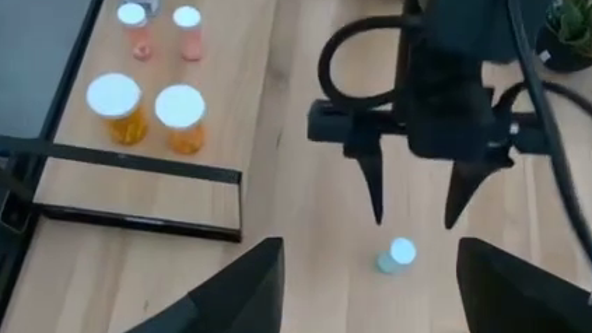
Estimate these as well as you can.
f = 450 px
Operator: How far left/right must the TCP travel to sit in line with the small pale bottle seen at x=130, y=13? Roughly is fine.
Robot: 204 mm left
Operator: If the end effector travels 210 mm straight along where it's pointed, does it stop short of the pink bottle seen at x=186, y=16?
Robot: Yes
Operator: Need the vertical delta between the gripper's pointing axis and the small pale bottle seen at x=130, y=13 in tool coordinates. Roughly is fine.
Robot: 57 mm up
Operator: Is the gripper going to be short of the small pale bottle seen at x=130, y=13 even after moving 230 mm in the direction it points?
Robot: Yes
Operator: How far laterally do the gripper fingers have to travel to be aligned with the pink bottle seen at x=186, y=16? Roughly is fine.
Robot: 152 mm left
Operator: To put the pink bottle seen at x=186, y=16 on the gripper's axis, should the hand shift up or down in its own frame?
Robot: Up
